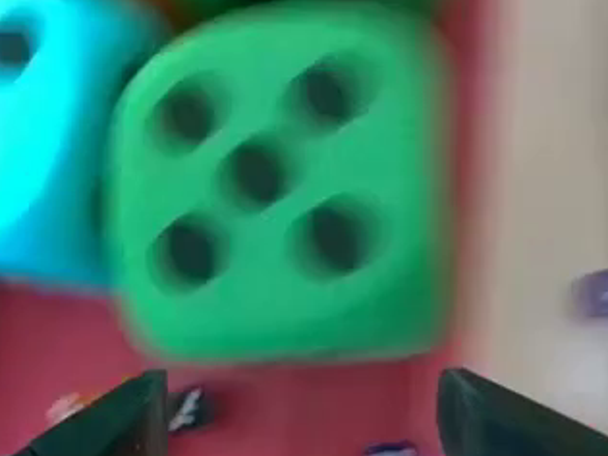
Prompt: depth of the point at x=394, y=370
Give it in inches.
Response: 7.8 in

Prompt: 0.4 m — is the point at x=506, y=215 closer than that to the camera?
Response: Yes

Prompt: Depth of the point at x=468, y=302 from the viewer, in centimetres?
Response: 20.0 cm

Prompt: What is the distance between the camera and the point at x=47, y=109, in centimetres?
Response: 14.9 cm

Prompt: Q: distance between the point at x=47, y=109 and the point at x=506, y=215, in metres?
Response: 0.140 m

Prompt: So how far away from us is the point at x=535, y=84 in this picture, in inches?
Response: 8.4 in

